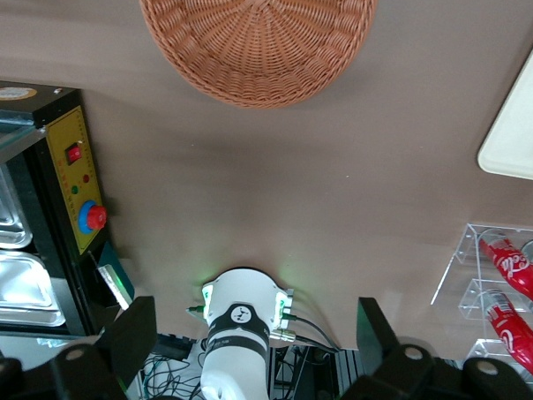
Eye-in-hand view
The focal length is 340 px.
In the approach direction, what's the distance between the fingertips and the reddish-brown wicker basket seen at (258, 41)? 35.7 cm.
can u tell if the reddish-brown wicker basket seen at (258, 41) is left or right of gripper Hmm, left.
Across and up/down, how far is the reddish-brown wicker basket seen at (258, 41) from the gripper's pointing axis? It's 2.3 cm left and 20.9 cm up in the gripper's frame.
